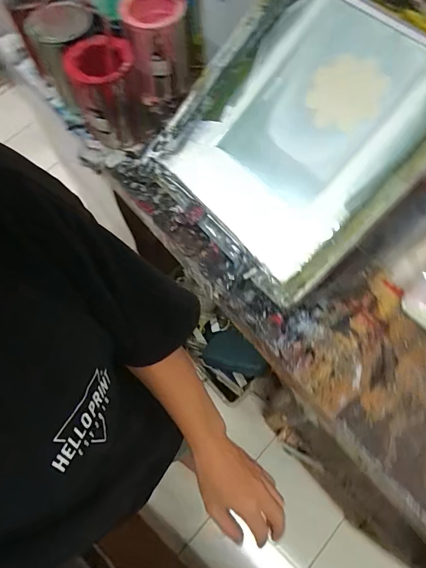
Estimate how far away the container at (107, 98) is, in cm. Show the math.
Edge pixels: (94, 35), (123, 150)
Real span ≈ 21.6 cm
Apparent span = √((123 − 94)² + (150 − 35)²) = 119 px
Focal length ≈ 370 px
Depth = focal length × real span / apparent span = 370 × 21.6 / 119 = 67.2 cm
